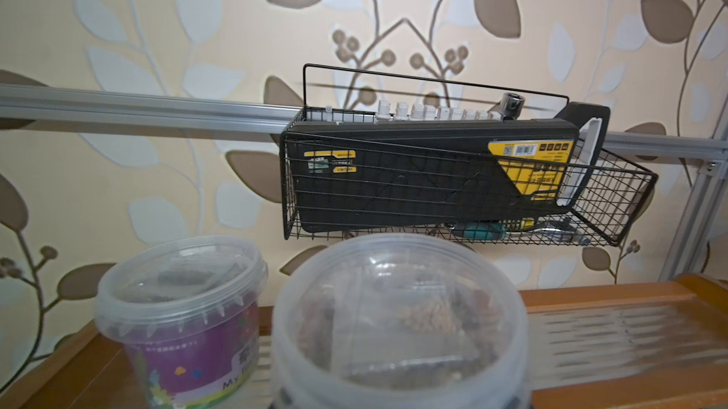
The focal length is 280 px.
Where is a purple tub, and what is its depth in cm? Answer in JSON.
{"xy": [187, 329], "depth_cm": 12.0}
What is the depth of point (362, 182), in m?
0.236
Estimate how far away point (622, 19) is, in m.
0.421
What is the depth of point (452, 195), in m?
0.258
